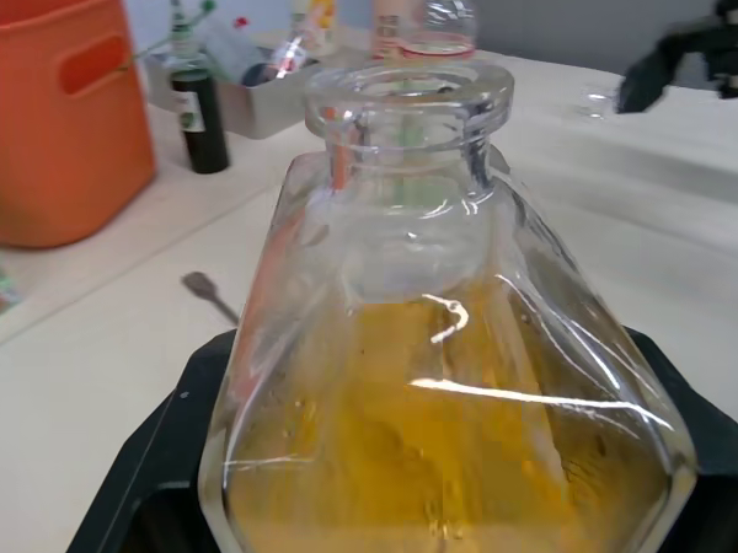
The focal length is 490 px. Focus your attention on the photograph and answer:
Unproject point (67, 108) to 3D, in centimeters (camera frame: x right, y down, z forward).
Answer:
(-19.0, -10.5, 29.9)

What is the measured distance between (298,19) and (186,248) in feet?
1.29

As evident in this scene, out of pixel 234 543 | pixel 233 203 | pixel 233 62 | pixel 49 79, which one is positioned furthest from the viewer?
pixel 233 62

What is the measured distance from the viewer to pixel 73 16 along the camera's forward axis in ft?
0.96

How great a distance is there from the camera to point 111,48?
337 millimetres

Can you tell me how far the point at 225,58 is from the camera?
0.53 m

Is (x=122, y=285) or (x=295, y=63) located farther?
(x=295, y=63)

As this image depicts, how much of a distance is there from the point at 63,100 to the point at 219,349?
0.996 feet

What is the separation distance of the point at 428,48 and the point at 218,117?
0.18 m

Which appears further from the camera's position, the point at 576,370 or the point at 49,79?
the point at 49,79

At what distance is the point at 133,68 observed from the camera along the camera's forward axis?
36.1cm

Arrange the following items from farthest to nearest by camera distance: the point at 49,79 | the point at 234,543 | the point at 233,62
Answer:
the point at 233,62
the point at 49,79
the point at 234,543

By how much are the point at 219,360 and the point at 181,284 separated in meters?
0.28

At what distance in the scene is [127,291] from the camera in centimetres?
31.9

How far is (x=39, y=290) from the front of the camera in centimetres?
32.0

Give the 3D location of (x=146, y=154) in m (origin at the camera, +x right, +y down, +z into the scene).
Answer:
(-0.185, -0.101, 0.398)

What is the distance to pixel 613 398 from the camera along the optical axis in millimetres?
61

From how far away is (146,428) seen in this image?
0.209 ft

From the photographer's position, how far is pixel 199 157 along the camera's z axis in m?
0.43

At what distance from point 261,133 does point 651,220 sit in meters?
0.36

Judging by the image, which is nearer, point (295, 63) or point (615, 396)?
point (615, 396)

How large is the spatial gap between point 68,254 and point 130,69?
14.5 cm

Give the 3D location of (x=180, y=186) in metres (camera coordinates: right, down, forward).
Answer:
(-0.169, -0.080, 0.428)
